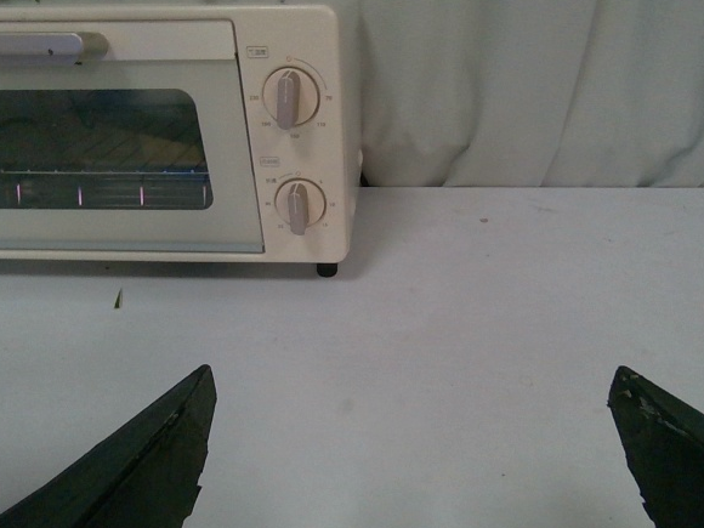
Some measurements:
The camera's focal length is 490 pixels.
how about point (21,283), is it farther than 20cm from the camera yes
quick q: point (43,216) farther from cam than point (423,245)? no
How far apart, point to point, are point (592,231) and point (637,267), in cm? 6.9cm
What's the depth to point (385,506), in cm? 23.8cm
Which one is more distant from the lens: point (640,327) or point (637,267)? point (637,267)
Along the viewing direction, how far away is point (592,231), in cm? 48.2cm
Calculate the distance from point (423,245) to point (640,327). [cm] 19.3cm
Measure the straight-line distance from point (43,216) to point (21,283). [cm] 7.5cm
